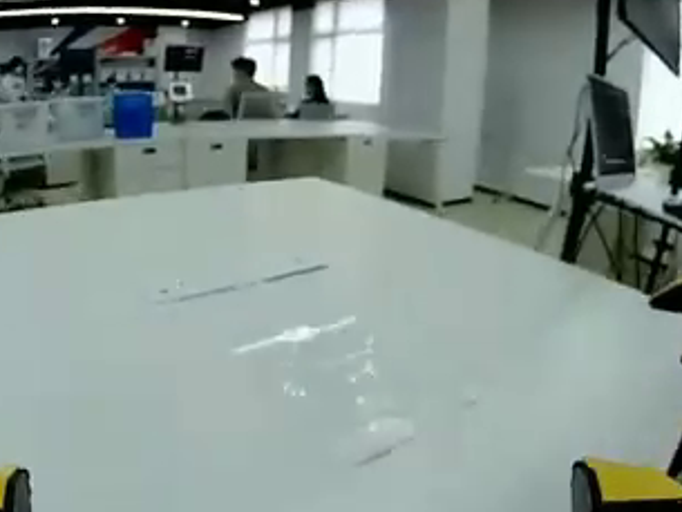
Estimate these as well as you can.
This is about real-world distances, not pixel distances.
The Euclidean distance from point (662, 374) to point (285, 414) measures 0.48 m.
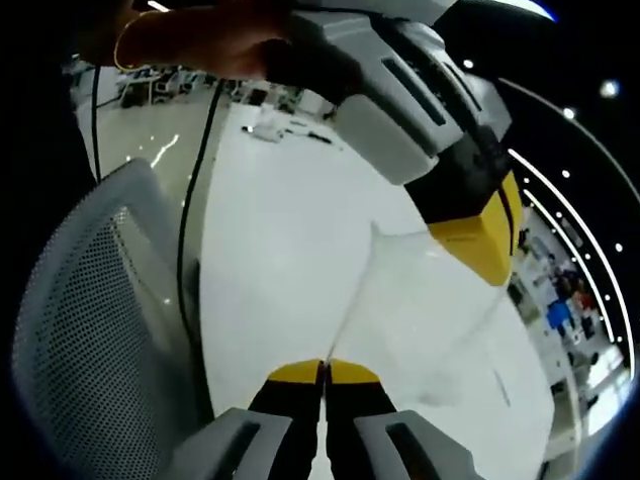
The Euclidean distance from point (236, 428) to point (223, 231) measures 0.32 m.
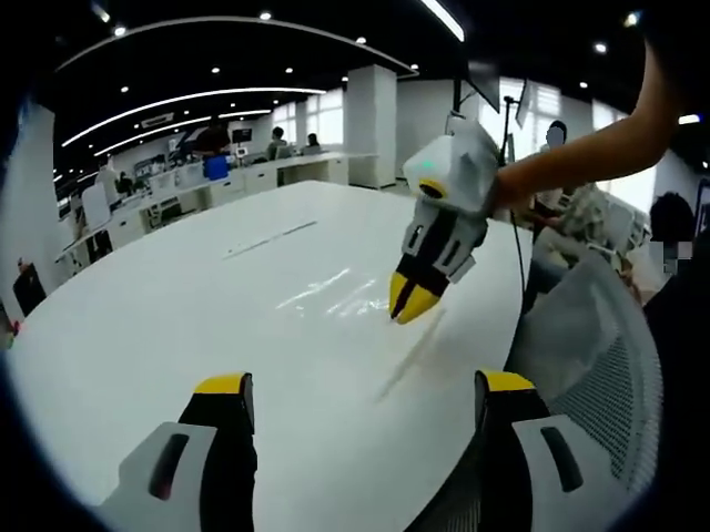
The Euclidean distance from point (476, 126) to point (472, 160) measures 0.03 m.
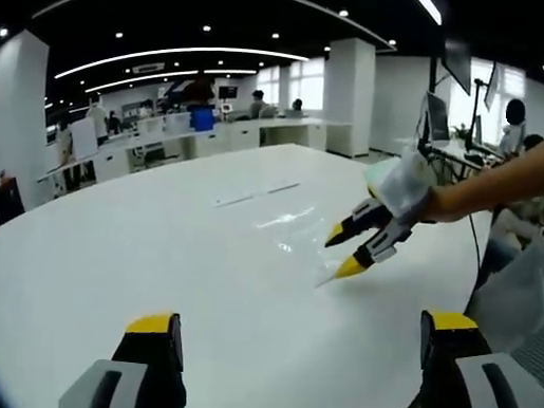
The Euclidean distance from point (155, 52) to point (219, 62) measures 2.23 m.
